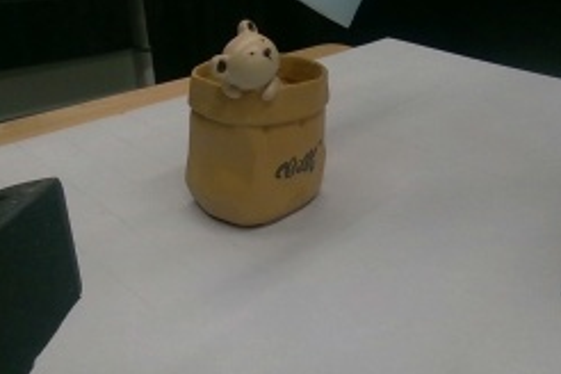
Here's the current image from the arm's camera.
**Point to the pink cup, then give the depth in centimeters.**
not found

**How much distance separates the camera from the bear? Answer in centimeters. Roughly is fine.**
22 centimetres

